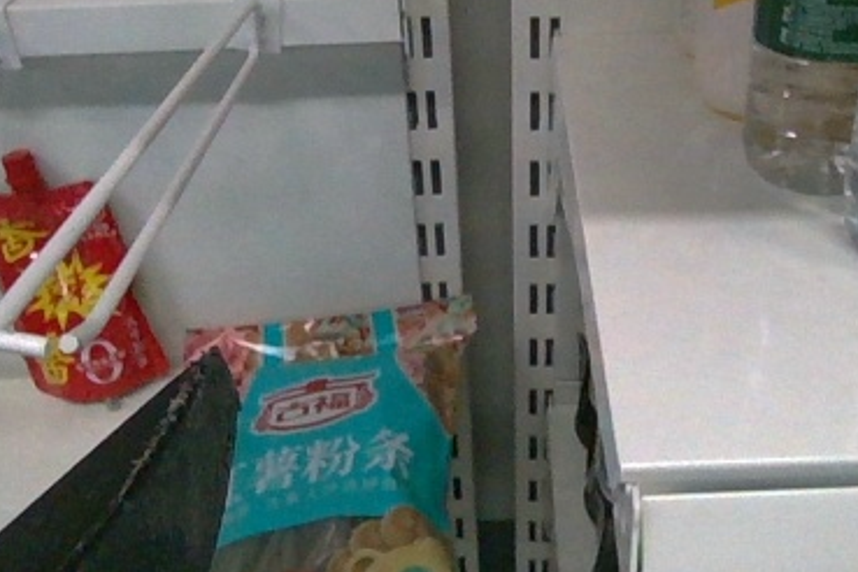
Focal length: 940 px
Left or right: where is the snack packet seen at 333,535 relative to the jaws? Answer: left
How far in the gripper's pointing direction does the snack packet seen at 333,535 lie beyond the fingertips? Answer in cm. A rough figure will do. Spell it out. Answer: twenty-five centimetres
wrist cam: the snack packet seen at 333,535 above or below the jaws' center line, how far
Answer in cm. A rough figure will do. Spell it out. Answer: down by thirty-three centimetres
